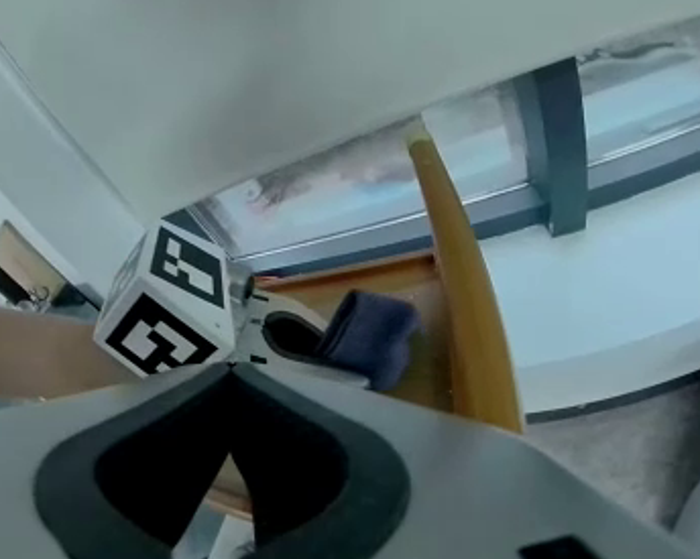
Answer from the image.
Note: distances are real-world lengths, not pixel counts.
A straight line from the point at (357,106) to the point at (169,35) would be thirty-two centimetres long.
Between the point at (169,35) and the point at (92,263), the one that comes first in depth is the point at (169,35).
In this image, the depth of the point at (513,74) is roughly thirty-seven centimetres.
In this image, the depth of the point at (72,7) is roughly twenty-five centimetres.
